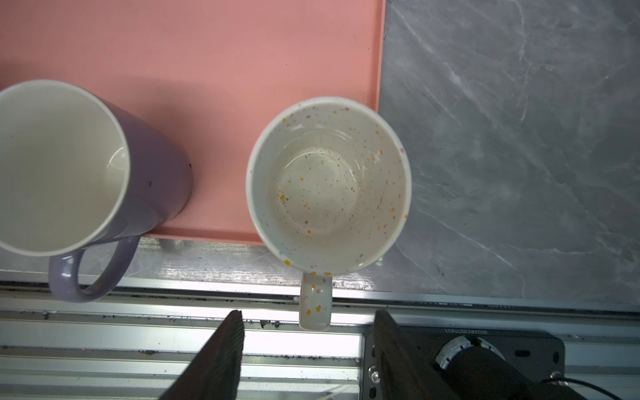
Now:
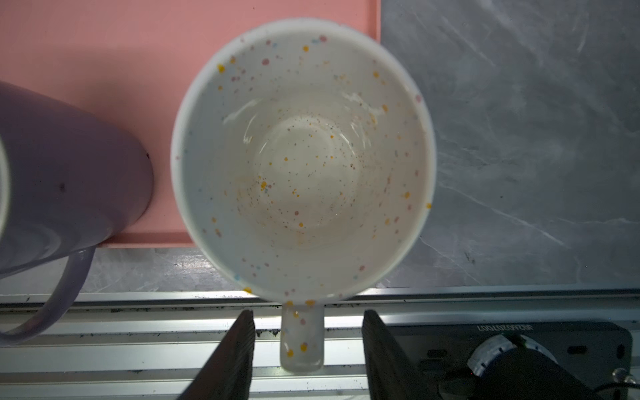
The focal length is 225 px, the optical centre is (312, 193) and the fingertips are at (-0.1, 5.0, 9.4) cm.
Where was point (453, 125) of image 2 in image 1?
[430, 165]
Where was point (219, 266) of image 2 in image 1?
[270, 244]
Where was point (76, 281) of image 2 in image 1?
[125, 261]
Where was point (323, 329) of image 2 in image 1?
[330, 303]
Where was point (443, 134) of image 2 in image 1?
[422, 171]
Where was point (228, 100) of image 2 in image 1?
[280, 136]
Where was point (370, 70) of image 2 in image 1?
[373, 129]
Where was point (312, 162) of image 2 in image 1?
[321, 183]
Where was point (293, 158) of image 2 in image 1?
[307, 179]
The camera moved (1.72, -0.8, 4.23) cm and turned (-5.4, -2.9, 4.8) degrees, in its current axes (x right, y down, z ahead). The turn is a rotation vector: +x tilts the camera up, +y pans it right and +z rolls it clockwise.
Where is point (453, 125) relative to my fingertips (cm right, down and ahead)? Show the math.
Same point in image 1: (430, 165)
Lens distortion: small
With the camera's turn undone = (430, 165) rotated by (5.4, 2.9, -4.8) degrees = (444, 131)
Disparity in x = 444 − 453 = -9 px, too small to triangulate
Depth ≈ 17.2 cm
Right of the camera ≈ 10.9 cm
Down from the camera ≈ -4.9 cm
From the fingertips = (right, down, depth) − fingertips = (10.9, -4.9, 17.2) − (-0.1, 5.0, 9.4) = (11.0, -9.9, 7.8) cm
Would the fingertips close on that exact spot? no
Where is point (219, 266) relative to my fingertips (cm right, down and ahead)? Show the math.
Same point in image 1: (270, 244)
Lens distortion: small
With the camera's turn undone = (270, 244) rotated by (5.4, 2.9, -4.8) degrees = (286, 225)
Disparity in x = 286 − 219 = 67 px
Pixels from centre = 286 − 312 = -26 px
Depth = (focal length × move right − pixels from centre × move ahead) ÷ disparity = (225 × 1.72 − (-26) × 4.23) ÷ 67 = (387 − (-109.98)) ÷ 67 = 496.98 ÷ 67 = 7.4 cm
Right of the camera = (x − centre x) × depth ÷ focal length = (219 − 312) × 7.4 ÷ 225 = -3.1 cm
Down from the camera = (y − centre y) × depth ÷ focal length = (266 − 193) × 7.4 ÷ 225 = 2.4 cm
From the fingertips = (right, down, depth) − fingertips = (-3.1, 2.4, 7.4) − (-0.1, 5.0, 9.4) = (-3.0, -2.6, -2.0) cm
Would the fingertips close on that exact spot? no
